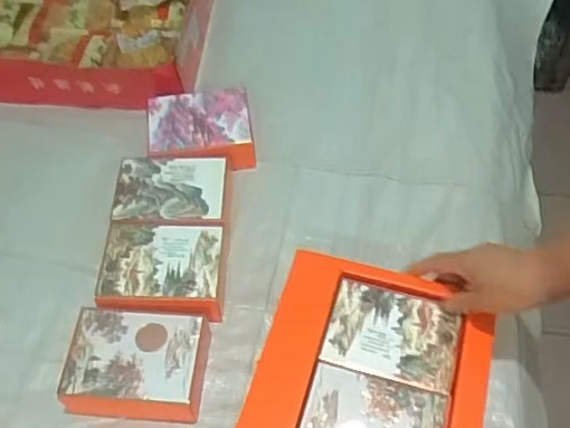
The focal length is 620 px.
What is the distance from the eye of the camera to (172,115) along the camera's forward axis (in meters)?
0.77

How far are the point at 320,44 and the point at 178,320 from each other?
536mm

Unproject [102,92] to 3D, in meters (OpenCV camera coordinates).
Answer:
(-0.232, -0.154, 0.808)

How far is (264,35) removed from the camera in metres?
0.95

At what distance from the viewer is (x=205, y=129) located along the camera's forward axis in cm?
76.6

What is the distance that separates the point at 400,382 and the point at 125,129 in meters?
0.48

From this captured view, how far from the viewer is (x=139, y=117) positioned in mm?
831

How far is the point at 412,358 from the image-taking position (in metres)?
0.59

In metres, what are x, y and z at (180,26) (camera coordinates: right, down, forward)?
(-0.140, -0.250, 0.861)

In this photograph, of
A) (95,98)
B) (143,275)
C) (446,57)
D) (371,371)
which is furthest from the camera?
(446,57)

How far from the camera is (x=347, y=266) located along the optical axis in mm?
650

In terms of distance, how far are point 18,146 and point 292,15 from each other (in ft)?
1.43

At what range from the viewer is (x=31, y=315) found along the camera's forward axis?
674 mm

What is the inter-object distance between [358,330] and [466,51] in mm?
580

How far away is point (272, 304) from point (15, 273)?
0.963 feet

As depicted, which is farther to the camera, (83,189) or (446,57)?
(446,57)

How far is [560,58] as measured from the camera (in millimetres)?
1796

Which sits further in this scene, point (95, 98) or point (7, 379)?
point (95, 98)

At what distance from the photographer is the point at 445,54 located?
997mm

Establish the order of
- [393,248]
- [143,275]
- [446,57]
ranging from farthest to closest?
[446,57]
[393,248]
[143,275]

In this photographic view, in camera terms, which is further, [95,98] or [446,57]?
[446,57]

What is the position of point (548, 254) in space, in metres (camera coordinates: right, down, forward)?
(0.221, 0.034, 0.523)

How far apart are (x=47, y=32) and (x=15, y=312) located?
412 millimetres
